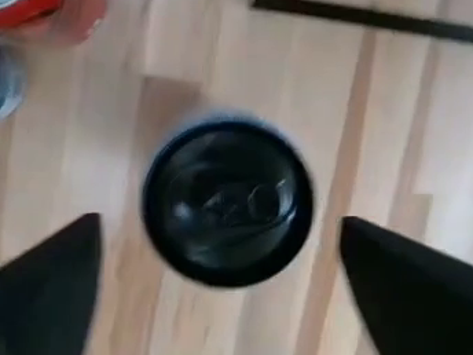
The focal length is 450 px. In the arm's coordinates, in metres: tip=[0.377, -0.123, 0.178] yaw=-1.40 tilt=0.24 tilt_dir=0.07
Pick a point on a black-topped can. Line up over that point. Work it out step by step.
Black-topped can: at (228, 187)
Going straight down, the gripper lands at: (222, 204)
Offset right in the image: about 0.002 m
Offset up in the image: about 0.006 m
Image right, in the arm's axes = (cos(yaw), sin(yaw)) = (cos(-1.40), sin(-1.40)) = (0.170, -0.985)
Image up, in the arm's axes = (-sin(yaw), cos(yaw)) = (0.985, 0.170)
Move = offset right * image right + offset up * image up = 0.002 * (0.170, -0.985) + 0.006 * (0.985, 0.170) = (0.006, -0.001) m
Goal = tip + move = (0.377, -0.123) + (0.006, -0.001) = (0.383, -0.124) m
Length of the move = sqrt(0.006^2 + (-0.001)^2) = 0.006 m
Lined up before moving (within 0.02 m)? 0.006 < 0.02, so yes
